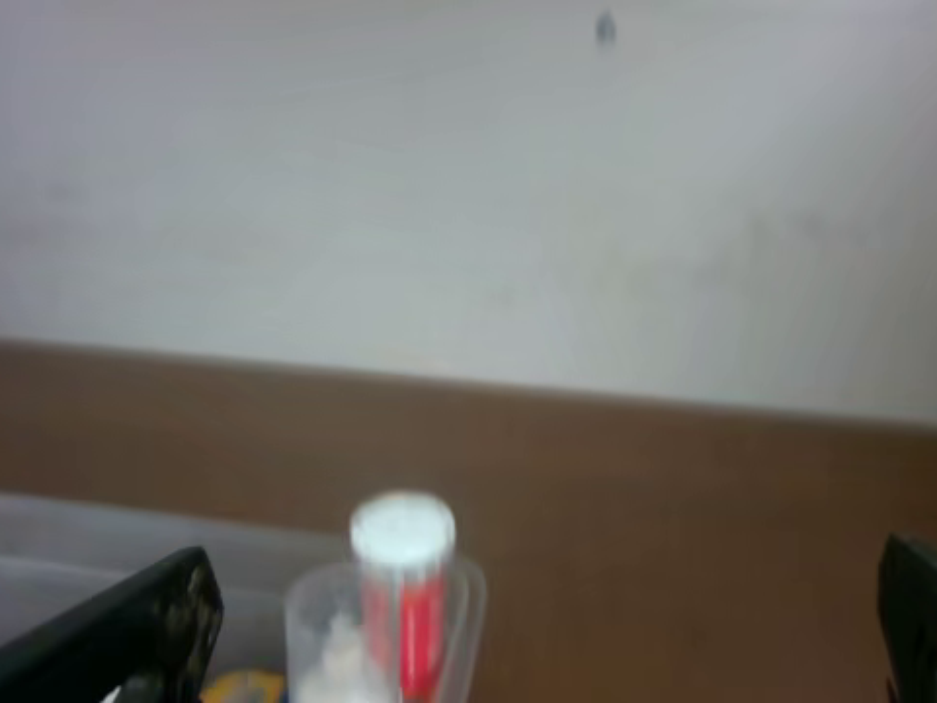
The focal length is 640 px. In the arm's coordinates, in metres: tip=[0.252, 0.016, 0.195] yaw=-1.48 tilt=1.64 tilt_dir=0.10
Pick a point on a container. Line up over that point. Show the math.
Container: at (10, 555)
Going straight down, the gripper lands: below the picture
Error right in the picture: about -0.224 m
Error up in the picture: about 0.152 m
Picture right, in the arm's axes = (cos(yaw), sin(yaw)) = (cos(-1.48), sin(-1.48)) = (0.091, -0.996)
Picture up, in the arm's axes = (-sin(yaw), cos(yaw)) = (0.996, 0.091)
Move = error right * picture right + error up * picture up = -0.224 * (0.091, -0.996) + 0.152 * (0.996, 0.091) = (0.131, 0.237) m
Goal = tip + move = (0.252, 0.016) + (0.131, 0.237) = (0.383, 0.253) m
Distance to move = sqrt(0.131^2 + 0.237^2) = 0.271 m
Lined up before moving (within 0.02 m)? 0.271 >= 0.02, so no
